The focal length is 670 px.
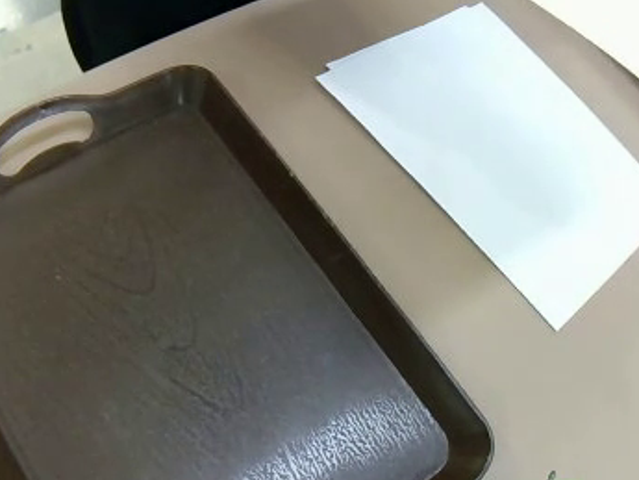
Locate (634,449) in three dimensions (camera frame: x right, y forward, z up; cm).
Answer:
(24.7, 46.6, -16.0)

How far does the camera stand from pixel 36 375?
16.30 inches

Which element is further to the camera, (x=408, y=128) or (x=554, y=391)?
(x=408, y=128)

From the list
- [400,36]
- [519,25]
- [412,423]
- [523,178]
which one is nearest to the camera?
[412,423]

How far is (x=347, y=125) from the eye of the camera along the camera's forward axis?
0.561m

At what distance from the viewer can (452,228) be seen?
0.530 meters

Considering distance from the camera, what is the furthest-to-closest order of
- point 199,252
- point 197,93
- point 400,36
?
1. point 400,36
2. point 197,93
3. point 199,252

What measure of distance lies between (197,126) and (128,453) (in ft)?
0.854

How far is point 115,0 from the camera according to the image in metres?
0.715

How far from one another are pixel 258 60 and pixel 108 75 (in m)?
0.132

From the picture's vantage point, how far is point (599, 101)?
640 mm

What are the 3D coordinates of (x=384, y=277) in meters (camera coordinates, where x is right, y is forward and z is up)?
(0.048, 0.498, -0.027)

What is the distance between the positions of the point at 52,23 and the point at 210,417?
1652 mm

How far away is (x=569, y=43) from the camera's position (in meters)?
0.676

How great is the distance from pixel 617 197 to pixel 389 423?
0.316 meters

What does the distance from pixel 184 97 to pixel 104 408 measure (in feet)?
0.842

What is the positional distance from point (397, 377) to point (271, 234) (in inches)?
5.45

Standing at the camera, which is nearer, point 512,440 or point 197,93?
point 512,440

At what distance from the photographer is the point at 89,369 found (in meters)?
0.422

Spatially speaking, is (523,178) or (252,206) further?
(523,178)

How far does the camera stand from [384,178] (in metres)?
0.542

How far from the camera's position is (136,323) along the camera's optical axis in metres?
0.443

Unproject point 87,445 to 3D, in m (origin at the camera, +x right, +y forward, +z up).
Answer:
(-0.150, 0.399, -0.130)
